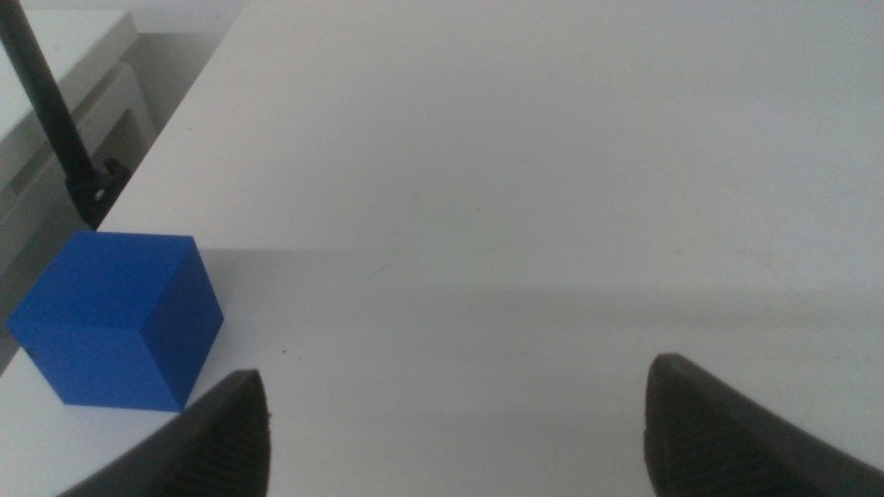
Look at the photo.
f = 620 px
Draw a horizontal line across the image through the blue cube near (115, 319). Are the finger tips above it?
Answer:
no
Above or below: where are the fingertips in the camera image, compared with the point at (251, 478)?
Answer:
above
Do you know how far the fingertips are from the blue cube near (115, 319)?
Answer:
5.8 in
